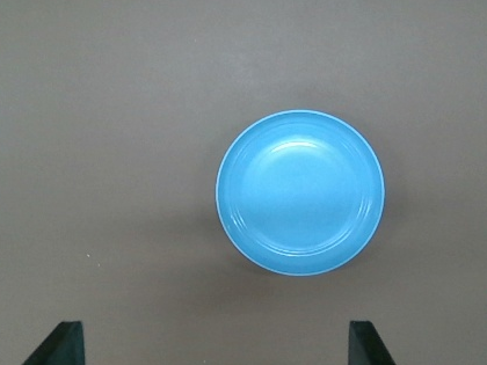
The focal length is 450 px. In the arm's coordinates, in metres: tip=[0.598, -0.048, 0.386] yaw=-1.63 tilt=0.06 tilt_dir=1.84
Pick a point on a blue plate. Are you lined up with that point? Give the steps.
Blue plate: at (300, 180)
Going straight down, the gripper lands at: (256, 178)
Gap right in the picture: about 0.053 m
Gap up in the picture: about -0.003 m
Picture right, in the arm's axes = (cos(yaw), sin(yaw)) = (cos(-1.63), sin(-1.63)) = (-0.059, -0.998)
Picture up, in the arm's axes = (-sin(yaw), cos(yaw)) = (0.998, -0.059)
Move = gap right * picture right + gap up * picture up = 0.053 * (-0.059, -0.998) + (-0.003) * (0.998, -0.059) = (-0.006, -0.053) m
New position = tip + move = (0.598, -0.048) + (-0.006, -0.053) = (0.592, -0.101) m
Length of the move = sqrt((-0.006)^2 + (-0.053)^2) = 0.053 m
Lined up (within 0.02 m)? 0.053 >= 0.02, so no
